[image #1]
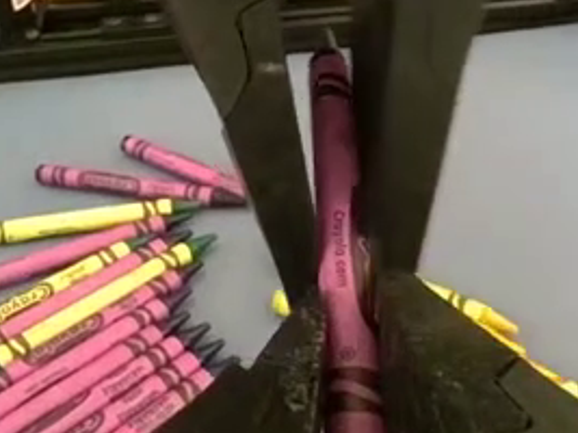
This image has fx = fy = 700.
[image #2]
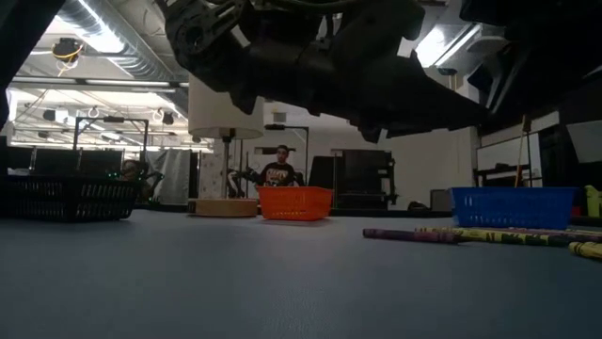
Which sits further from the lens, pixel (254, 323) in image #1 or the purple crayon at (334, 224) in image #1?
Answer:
pixel (254, 323) in image #1
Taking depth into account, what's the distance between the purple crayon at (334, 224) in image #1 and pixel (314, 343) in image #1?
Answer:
~34 millimetres
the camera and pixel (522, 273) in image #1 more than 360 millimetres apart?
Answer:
nope
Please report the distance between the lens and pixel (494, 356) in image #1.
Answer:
~76 millimetres
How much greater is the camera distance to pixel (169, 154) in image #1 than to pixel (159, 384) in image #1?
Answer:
~93 millimetres
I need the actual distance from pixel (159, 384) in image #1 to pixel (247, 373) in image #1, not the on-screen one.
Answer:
~149 millimetres
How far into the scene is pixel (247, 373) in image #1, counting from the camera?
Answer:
~72 millimetres
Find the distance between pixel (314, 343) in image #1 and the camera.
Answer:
~80 millimetres
